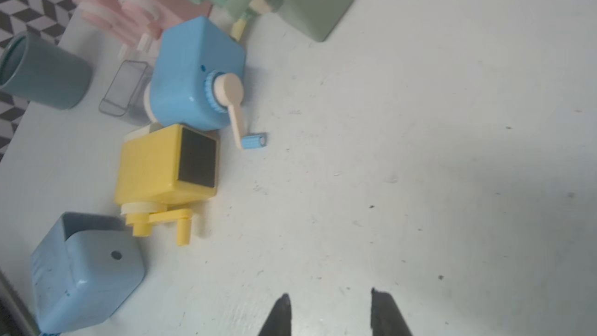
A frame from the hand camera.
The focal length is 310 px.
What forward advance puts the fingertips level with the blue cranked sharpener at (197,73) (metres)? 0.177
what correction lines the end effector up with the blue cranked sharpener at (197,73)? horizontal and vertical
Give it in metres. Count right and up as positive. [-0.090, 0.012]
